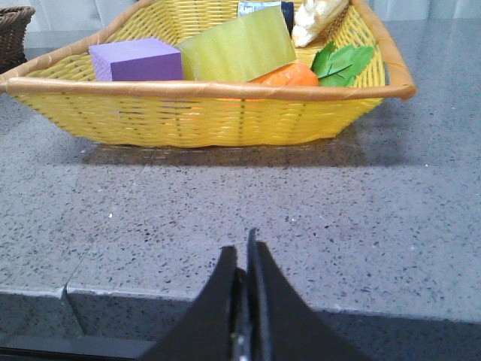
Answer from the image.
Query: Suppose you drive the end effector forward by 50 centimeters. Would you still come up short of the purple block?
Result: no
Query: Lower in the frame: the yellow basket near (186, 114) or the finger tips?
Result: In the frame, the finger tips appear lower than the yellow basket near (186, 114).
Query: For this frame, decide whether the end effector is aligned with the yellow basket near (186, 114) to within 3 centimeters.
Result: no
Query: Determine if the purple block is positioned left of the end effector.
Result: yes
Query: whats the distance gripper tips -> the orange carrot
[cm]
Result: Something like 23.3 centimeters.
